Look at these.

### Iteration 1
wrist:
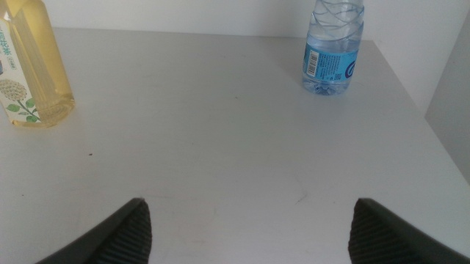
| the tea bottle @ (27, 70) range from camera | 0.34 meters. |
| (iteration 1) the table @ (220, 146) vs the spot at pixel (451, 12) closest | The table @ (220, 146). |

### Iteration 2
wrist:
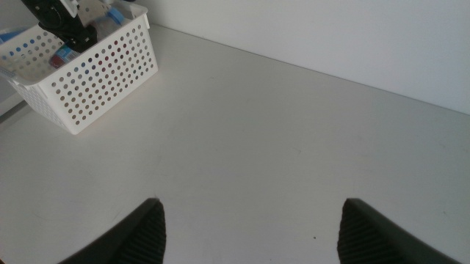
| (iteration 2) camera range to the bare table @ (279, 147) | 0.59 meters. |

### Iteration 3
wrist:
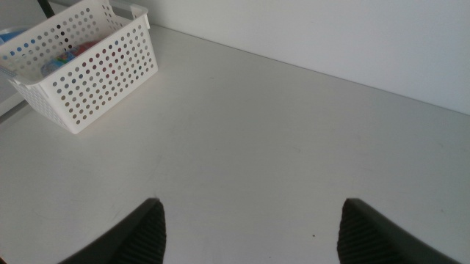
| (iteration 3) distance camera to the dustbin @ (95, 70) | 0.62 meters. |
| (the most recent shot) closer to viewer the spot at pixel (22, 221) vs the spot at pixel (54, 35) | The spot at pixel (22, 221). |
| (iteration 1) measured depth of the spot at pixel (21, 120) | 0.37 meters. |
